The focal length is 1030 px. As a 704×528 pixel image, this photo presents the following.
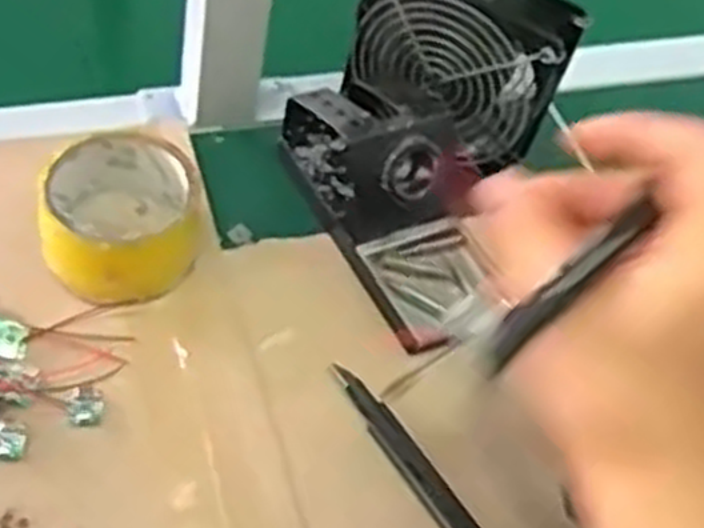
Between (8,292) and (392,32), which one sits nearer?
(8,292)

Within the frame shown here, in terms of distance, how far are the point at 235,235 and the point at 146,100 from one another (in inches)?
5.00

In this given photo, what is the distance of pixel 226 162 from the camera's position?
2.175ft

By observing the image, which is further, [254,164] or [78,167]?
[254,164]

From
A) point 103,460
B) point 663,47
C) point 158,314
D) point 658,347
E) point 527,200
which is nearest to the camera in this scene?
point 658,347

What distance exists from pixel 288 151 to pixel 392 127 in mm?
90

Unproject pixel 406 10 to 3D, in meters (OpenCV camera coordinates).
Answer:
(0.030, -0.148, 0.607)

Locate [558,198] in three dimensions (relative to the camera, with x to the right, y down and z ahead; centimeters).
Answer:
(7.9, -2.6, 41.6)

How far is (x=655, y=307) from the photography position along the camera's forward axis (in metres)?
0.36

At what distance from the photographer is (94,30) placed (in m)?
1.05

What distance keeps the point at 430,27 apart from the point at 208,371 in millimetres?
238

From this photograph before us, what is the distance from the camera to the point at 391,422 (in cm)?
54.0

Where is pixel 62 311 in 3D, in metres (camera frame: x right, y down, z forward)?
(-0.156, 0.026, 0.543)

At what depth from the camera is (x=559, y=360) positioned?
35.6cm

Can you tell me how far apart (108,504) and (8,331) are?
0.11m

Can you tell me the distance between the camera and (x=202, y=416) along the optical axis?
1.716 ft

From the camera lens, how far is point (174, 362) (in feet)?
1.78

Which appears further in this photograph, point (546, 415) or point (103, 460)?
point (103, 460)

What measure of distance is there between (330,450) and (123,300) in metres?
0.14

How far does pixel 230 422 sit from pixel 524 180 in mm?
201

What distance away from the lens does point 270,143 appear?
2.180ft

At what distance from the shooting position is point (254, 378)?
1.772 ft

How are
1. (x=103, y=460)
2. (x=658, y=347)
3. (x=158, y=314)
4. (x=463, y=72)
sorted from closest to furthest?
(x=658, y=347) → (x=103, y=460) → (x=158, y=314) → (x=463, y=72)
